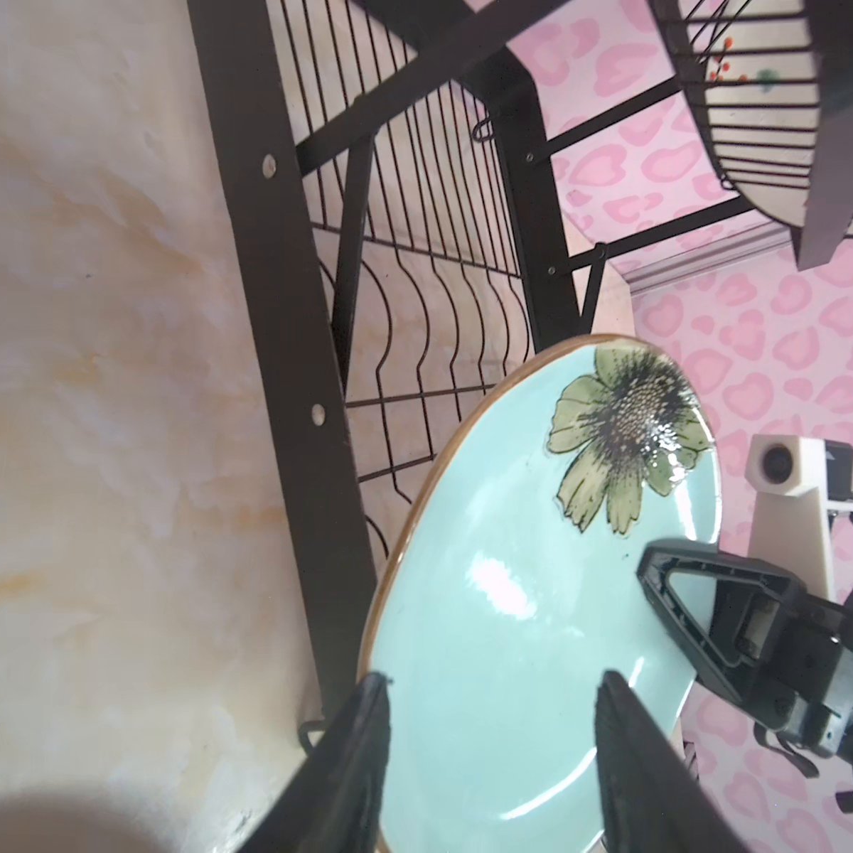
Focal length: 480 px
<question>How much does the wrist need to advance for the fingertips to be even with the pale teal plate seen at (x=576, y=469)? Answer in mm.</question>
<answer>94</answer>
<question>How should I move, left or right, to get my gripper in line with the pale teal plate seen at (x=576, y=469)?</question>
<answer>right</answer>
